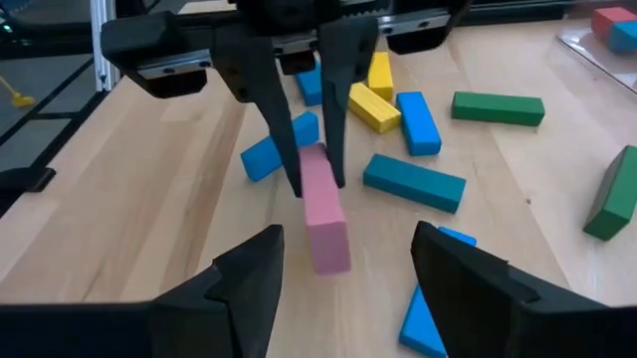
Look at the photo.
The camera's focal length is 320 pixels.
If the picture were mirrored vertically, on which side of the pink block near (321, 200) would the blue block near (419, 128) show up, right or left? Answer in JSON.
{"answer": "right"}
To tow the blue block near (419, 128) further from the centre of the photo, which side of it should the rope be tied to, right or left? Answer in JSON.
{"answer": "right"}
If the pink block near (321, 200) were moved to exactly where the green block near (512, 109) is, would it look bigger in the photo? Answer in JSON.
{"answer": "no"}
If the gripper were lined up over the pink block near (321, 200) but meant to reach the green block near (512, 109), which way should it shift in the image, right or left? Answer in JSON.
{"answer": "right"}
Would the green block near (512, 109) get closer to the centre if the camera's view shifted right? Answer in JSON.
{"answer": "yes"}
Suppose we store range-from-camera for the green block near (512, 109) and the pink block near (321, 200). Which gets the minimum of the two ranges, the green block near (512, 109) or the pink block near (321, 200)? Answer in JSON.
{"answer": "the pink block"}
